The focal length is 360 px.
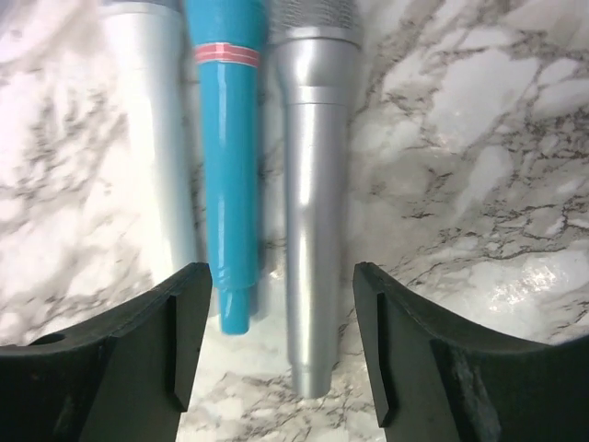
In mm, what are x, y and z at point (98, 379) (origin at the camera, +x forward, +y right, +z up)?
(64, -36, -28)

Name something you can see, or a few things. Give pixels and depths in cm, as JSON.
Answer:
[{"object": "desk", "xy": [479, 138], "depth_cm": 19.4}, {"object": "grey microphone", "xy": [313, 183], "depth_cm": 19.6}]

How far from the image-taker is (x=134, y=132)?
0.224 metres

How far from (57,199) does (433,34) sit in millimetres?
304

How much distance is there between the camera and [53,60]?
280 mm

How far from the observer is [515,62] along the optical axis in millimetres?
184

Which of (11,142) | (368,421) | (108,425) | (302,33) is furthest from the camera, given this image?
(11,142)

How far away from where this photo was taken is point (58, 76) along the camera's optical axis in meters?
0.281

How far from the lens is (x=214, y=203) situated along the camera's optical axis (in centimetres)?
21.8

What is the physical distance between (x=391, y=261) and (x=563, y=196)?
9.5cm

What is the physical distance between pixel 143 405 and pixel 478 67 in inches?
8.30

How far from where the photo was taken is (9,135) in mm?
307

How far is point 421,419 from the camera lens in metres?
0.075

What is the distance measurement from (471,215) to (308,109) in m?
0.107

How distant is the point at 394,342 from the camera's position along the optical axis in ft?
0.298

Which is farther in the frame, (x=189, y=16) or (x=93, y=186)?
(x=93, y=186)

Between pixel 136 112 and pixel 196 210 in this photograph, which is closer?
pixel 136 112

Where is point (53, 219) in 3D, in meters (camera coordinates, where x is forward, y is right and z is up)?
(0.303, -0.206, 0.003)
